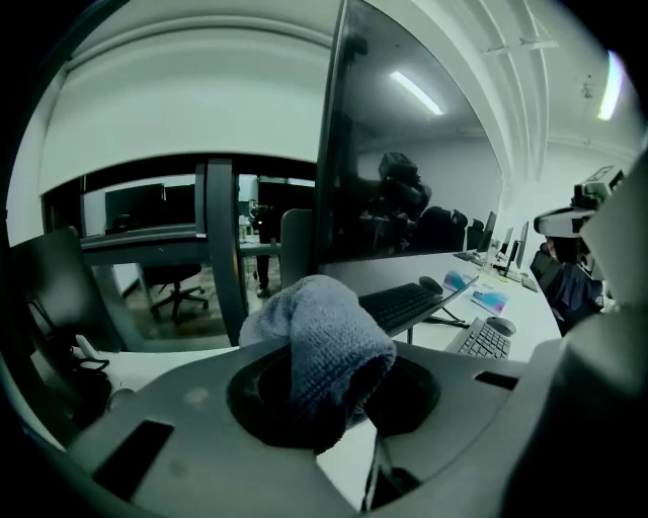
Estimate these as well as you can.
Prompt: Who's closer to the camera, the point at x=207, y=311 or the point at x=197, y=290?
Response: In this photo, of the point at x=207, y=311 and the point at x=197, y=290, the one closer to the camera is the point at x=207, y=311.

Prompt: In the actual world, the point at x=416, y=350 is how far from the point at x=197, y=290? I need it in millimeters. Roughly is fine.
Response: A string stretched from the point at x=416, y=350 to the point at x=197, y=290 would measure 2200 mm.

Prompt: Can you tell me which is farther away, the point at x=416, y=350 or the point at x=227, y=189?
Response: Seen from the camera, of the point at x=416, y=350 and the point at x=227, y=189 the further one is the point at x=227, y=189.

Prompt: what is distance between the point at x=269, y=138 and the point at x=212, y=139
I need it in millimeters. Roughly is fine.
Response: The estimated distance from the point at x=212, y=139 to the point at x=269, y=138 is 169 mm.

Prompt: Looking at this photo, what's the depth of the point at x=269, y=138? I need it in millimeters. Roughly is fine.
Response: The camera is separated from the point at x=269, y=138 by 375 mm.

